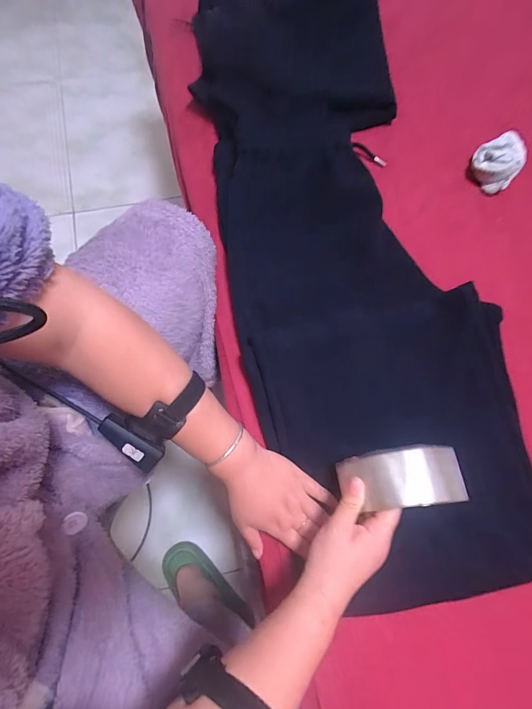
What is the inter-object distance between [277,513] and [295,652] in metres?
0.134

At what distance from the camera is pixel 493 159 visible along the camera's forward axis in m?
0.490

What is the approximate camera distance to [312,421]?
467mm

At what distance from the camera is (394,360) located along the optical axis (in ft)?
1.421

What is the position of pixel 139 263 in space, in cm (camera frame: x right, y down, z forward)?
(-14.9, -10.5, 41.3)

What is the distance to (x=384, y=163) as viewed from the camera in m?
0.522

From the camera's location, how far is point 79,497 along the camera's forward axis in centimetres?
32.8

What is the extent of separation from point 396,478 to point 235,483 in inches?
6.69

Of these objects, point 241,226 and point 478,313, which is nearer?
point 478,313

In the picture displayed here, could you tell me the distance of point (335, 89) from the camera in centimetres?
51.3

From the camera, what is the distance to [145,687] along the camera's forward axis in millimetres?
313

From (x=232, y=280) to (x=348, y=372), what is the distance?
219mm

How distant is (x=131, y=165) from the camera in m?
1.051

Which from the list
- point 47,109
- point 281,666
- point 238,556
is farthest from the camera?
point 47,109

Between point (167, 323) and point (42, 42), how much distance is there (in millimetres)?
1241

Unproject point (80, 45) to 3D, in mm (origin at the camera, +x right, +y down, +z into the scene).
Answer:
(-554, -913, 1089)

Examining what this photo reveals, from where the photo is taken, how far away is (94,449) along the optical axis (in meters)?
0.359

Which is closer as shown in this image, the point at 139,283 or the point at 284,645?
the point at 284,645

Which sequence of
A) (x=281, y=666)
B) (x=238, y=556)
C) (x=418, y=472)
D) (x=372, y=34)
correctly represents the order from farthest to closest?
(x=238, y=556), (x=372, y=34), (x=418, y=472), (x=281, y=666)

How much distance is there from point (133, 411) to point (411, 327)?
1.106ft

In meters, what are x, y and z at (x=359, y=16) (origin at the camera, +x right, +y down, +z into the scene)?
(0.129, -0.462, 0.505)

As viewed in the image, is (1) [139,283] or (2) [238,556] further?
(2) [238,556]

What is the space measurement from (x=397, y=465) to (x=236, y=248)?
370mm
